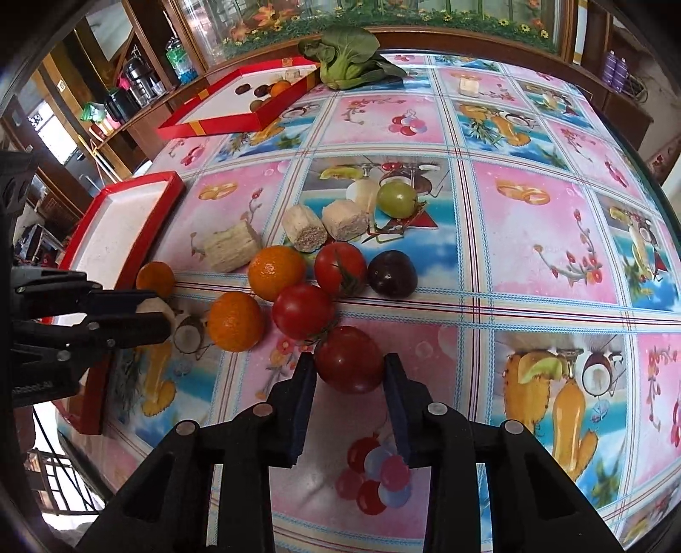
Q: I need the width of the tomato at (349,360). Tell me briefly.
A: roughly 3.1 cm
